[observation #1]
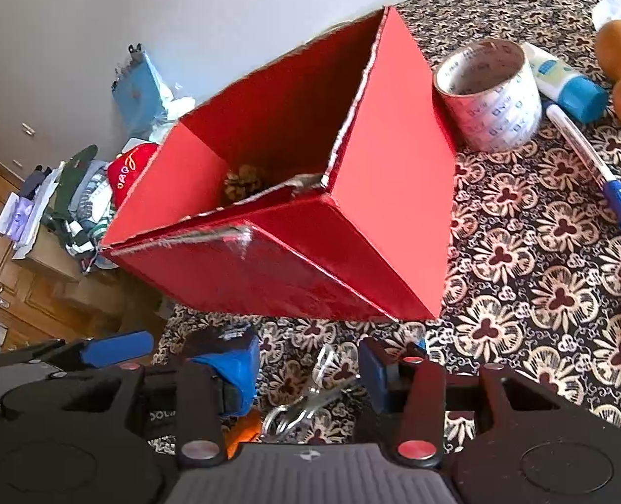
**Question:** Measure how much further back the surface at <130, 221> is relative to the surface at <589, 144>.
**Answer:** 16.0cm

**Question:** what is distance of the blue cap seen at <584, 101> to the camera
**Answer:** 20.2cm

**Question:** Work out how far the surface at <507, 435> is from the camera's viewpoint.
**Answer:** 5.5cm

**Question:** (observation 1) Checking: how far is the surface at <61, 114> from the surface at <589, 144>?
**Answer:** 155.7cm

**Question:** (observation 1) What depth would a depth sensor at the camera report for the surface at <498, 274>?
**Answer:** 21.3cm

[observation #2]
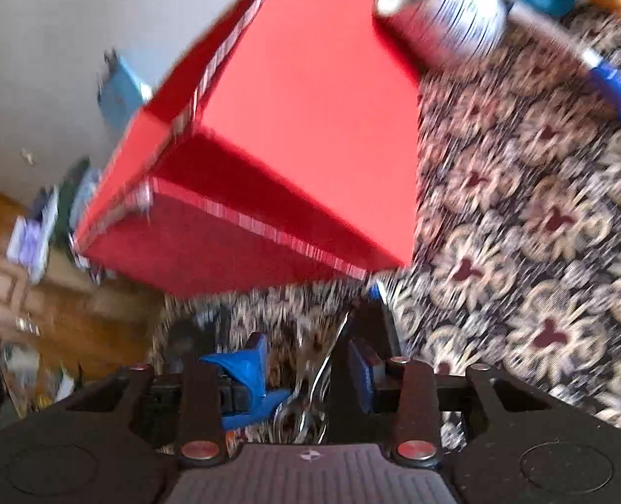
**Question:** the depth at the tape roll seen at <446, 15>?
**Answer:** 17.6cm

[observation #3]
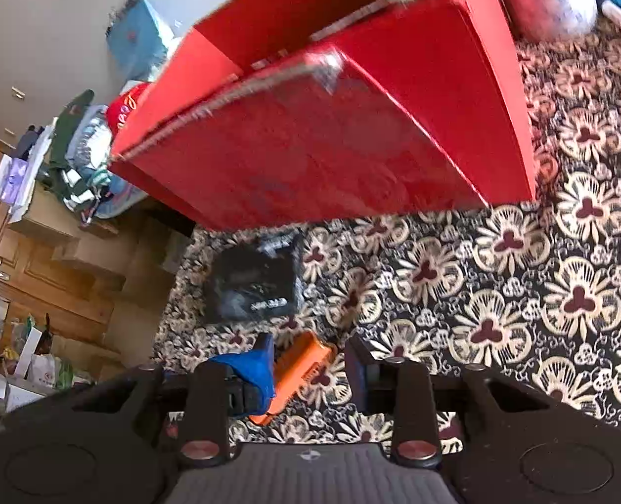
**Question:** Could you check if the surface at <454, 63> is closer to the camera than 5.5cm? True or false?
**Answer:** False

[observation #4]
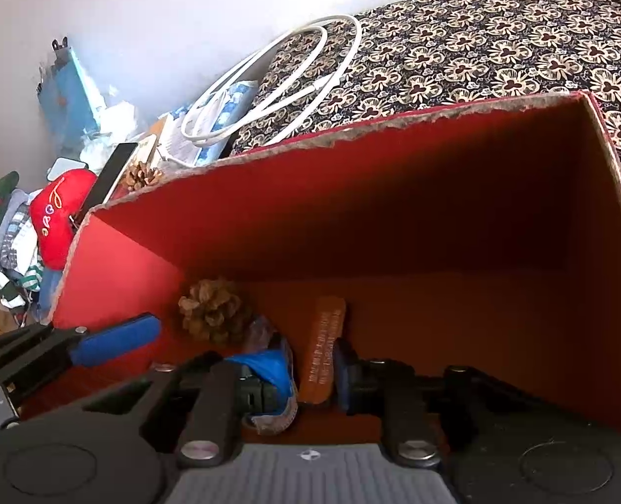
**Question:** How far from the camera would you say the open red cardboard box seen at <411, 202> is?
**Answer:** 15.0cm

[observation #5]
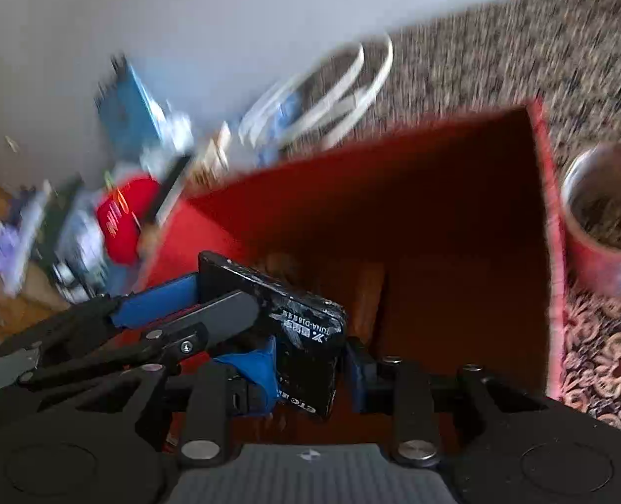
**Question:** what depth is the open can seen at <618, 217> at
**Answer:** 18.2cm

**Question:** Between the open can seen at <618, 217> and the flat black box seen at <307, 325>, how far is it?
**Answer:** 22.2cm

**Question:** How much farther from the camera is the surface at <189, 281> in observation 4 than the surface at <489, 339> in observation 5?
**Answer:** 8.9cm

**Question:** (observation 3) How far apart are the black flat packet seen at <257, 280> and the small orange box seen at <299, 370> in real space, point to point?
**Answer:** 7.1cm

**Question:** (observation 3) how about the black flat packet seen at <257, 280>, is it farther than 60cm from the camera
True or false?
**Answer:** False

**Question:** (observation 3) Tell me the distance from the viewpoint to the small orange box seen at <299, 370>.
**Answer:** 21.6cm

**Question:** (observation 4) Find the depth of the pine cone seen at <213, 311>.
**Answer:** 24.7cm

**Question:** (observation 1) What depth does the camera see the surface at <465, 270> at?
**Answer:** 23.0cm

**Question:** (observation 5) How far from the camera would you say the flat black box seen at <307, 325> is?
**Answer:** 11.8cm

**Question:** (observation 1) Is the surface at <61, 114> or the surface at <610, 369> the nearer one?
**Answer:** The surface at <610, 369>

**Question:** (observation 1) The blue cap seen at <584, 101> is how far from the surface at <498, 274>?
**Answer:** 15.3cm

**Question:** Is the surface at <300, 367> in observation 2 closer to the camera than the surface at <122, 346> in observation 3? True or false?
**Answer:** True

